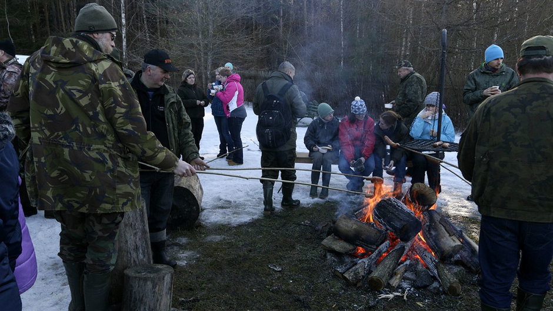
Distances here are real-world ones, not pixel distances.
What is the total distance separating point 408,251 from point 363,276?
0.67 metres

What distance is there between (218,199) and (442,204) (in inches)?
140

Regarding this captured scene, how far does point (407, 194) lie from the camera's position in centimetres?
498

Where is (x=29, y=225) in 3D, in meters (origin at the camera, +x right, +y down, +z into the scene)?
(-3.14, 0.89, 5.03)

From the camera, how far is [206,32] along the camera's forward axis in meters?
19.6

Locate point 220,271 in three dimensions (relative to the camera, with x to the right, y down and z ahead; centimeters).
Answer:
(-58, 120, 407)

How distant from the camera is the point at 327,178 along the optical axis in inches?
265

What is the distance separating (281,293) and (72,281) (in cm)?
176

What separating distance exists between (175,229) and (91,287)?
236 centimetres

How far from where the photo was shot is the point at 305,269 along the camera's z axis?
412cm

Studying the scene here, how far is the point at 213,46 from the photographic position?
64.2ft

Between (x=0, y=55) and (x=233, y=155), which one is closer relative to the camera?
(x=0, y=55)

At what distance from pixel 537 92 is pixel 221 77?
738 centimetres

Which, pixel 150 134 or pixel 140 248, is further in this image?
pixel 140 248

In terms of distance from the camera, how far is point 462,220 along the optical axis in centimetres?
560

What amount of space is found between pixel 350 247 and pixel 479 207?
5.70 ft

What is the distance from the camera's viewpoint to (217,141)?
11352 millimetres

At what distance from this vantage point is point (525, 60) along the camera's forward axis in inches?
104

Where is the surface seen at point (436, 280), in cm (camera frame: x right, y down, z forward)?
(153, 119, 376)

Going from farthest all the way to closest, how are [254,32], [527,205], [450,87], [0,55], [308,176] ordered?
[254,32]
[450,87]
[308,176]
[0,55]
[527,205]

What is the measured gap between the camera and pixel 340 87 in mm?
16172

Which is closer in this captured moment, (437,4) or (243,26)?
(437,4)

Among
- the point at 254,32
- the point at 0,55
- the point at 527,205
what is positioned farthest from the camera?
the point at 254,32
